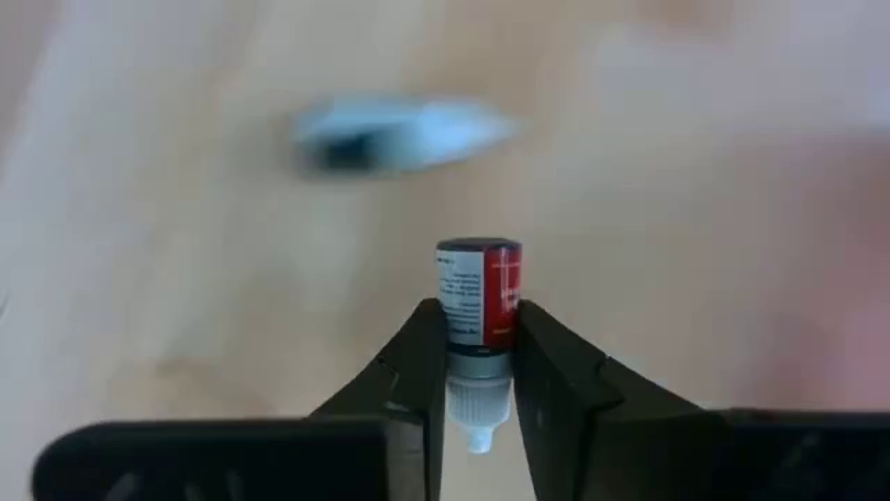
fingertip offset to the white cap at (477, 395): left 0.3 cm, down 0.5 cm, back 1.9 cm
